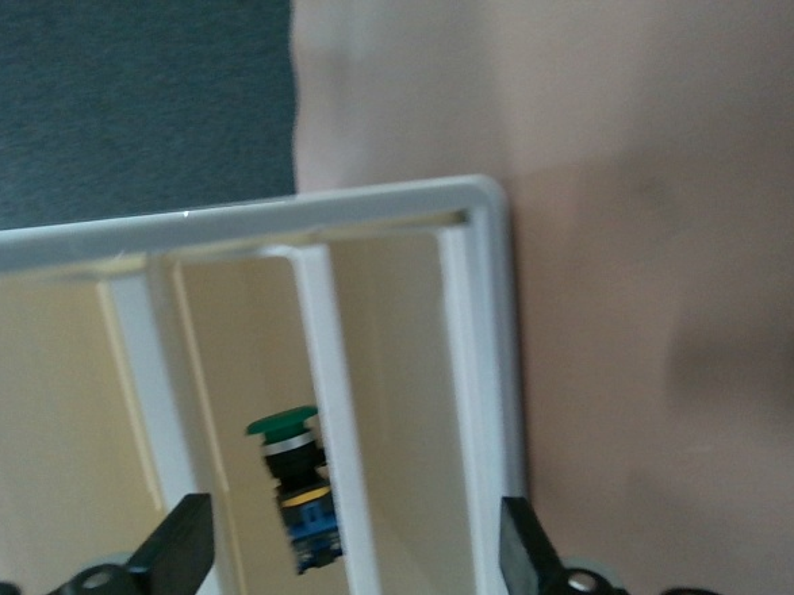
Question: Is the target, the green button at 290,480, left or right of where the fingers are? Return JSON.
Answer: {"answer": "left"}

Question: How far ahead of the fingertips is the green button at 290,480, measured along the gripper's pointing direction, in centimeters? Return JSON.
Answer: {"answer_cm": 10.3}

